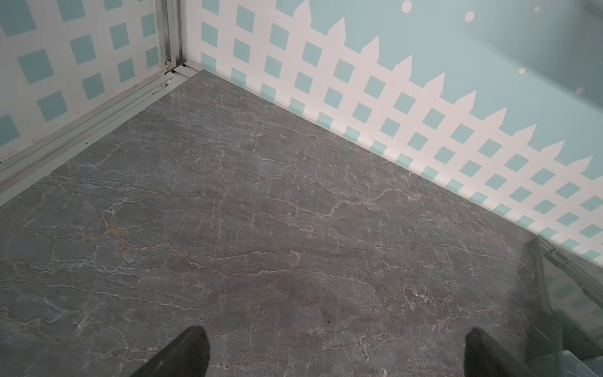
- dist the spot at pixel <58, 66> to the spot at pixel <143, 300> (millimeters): 303
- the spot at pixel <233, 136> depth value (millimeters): 404
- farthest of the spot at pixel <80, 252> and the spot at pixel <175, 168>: spot at pixel <175, 168>
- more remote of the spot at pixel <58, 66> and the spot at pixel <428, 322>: spot at pixel <58, 66>
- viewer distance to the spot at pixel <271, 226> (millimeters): 324
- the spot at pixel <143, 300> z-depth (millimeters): 243
